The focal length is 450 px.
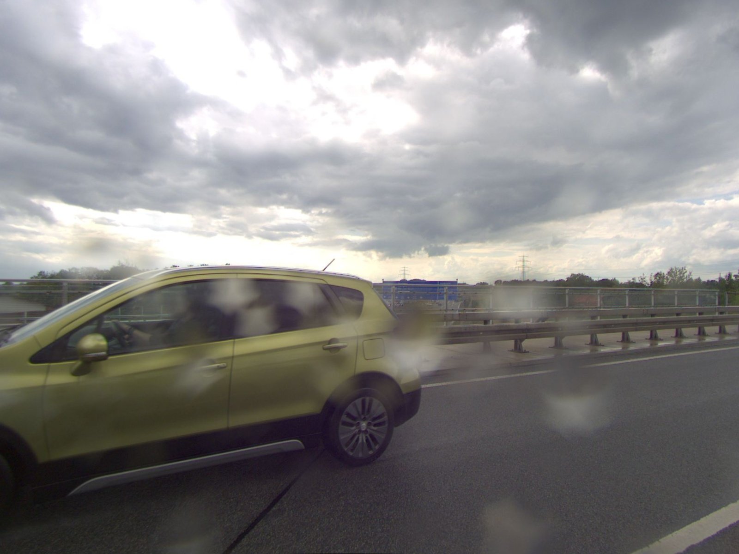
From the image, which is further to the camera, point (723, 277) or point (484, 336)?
point (723, 277)

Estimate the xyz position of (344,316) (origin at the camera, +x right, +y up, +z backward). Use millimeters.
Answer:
(-225, -335, -3930)

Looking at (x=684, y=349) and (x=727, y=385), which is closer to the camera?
(x=727, y=385)

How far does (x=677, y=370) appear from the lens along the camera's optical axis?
7.86m

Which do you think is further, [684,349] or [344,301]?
[684,349]

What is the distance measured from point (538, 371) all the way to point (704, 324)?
12.3 meters

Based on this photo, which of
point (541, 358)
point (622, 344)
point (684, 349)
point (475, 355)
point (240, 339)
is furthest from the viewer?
point (622, 344)

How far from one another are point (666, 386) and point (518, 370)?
2052mm

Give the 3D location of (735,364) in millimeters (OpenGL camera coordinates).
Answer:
(6730, -1561, -8666)

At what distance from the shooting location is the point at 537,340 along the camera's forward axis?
429 inches

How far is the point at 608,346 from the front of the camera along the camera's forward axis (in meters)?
10.1

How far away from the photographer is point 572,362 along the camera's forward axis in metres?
8.54

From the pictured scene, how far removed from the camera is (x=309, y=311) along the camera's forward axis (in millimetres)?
4688

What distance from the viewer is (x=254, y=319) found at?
338 centimetres

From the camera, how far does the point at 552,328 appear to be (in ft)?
32.0

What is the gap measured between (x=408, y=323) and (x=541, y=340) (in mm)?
7568

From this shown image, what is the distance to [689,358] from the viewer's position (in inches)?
381

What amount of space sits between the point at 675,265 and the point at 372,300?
308 feet

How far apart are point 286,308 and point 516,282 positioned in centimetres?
1218

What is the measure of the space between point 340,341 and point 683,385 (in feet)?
19.5

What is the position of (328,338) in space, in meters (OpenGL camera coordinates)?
(-0.33, -0.46, -3.54)

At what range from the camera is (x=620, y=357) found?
30.7 feet

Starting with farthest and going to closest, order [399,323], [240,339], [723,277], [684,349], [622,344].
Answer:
[723,277] → [622,344] → [684,349] → [399,323] → [240,339]
